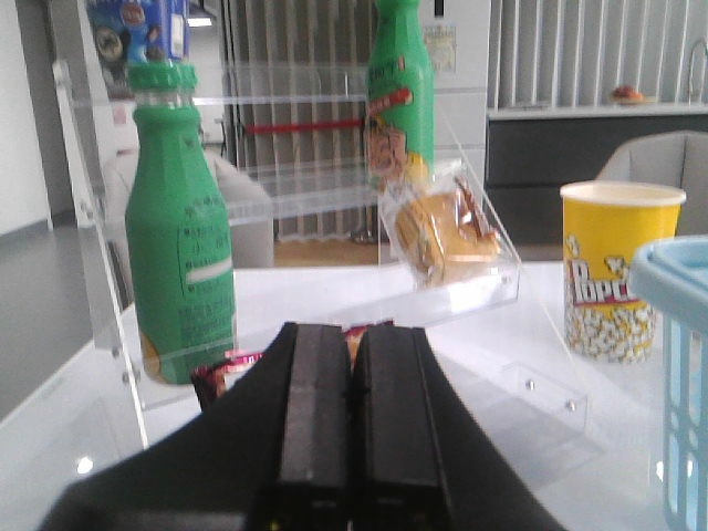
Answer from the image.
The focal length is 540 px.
### i need the depth for the yellow popcorn cup at (616, 271)
Measure in mm.
~556 mm

### Depth to the green bottle at (176, 259), please. Measure in mm.
~344 mm

### Give me the range from the camera to the bread at (444, 233). Measure in mm.
~462 mm

### If I'm looking through this camera, how far away is the point at (184, 176) in mm?
~344 mm

### What's the distance to the point at (346, 474) from the camera position in mm?
~74 mm

### Please compare the point at (383, 512) and the point at (335, 361) and say which is nearer to the camera.
the point at (383, 512)

